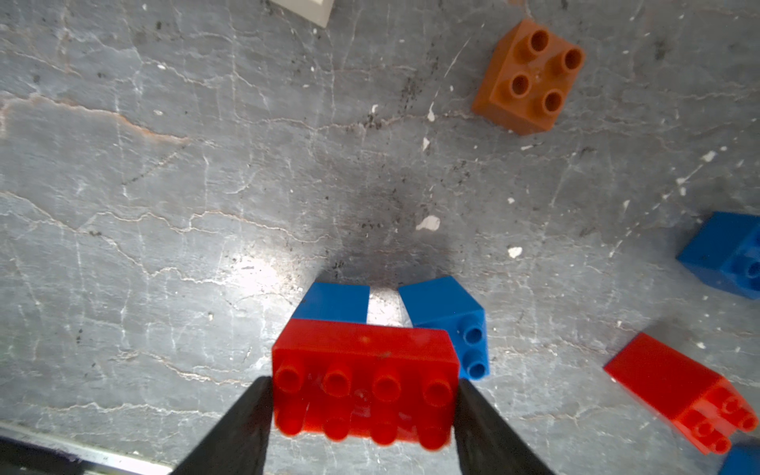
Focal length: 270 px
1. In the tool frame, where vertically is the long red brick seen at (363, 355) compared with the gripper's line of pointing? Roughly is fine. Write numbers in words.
up two centimetres
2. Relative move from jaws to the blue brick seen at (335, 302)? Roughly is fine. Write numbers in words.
left two centimetres; up one centimetre; forward four centimetres
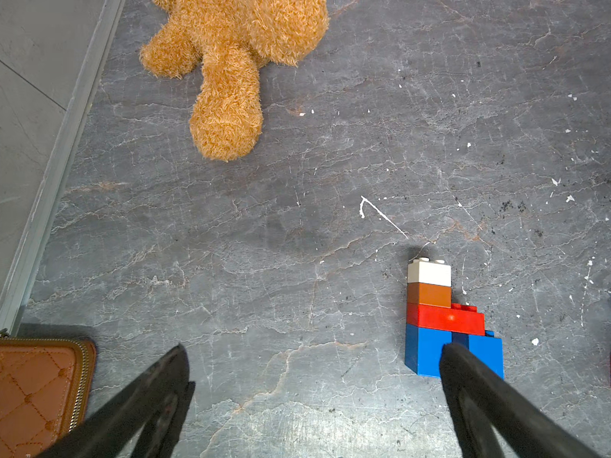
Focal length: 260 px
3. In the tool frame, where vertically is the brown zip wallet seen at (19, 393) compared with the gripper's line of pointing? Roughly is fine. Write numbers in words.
down fourteen centimetres
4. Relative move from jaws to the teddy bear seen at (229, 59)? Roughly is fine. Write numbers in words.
left nine centimetres; up eleven centimetres; forward twenty-five centimetres
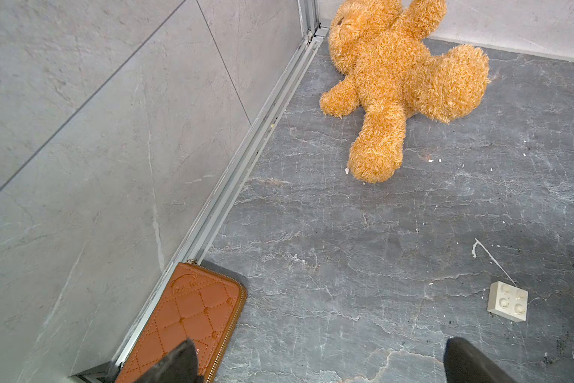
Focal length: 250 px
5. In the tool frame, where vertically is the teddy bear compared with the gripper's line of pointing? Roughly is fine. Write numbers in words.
up nine centimetres
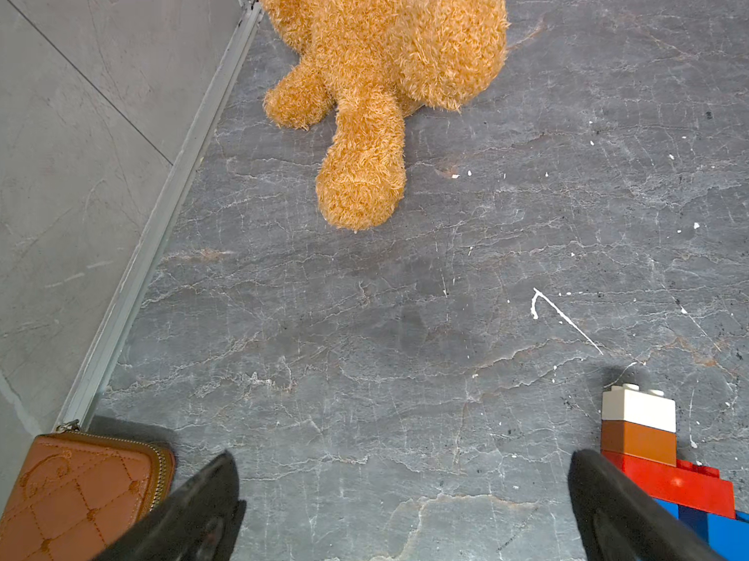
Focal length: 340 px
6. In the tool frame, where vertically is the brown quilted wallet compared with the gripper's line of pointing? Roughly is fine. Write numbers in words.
down fourteen centimetres
